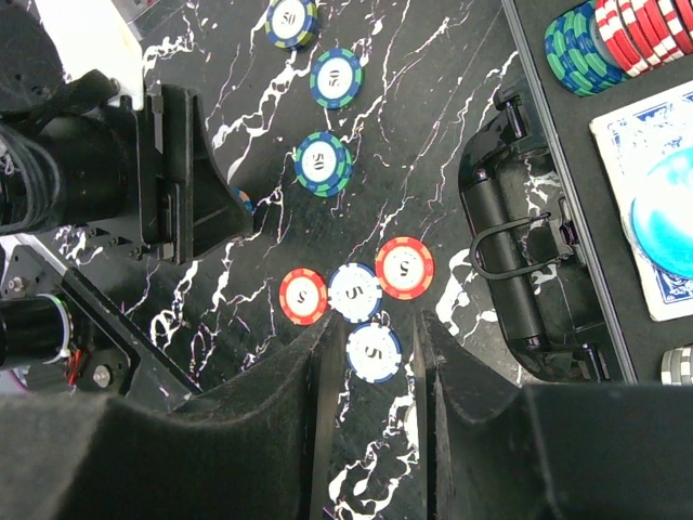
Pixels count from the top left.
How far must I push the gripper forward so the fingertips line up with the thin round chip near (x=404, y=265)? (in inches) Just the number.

4.3

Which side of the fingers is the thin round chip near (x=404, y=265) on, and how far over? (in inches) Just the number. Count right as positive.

0.5

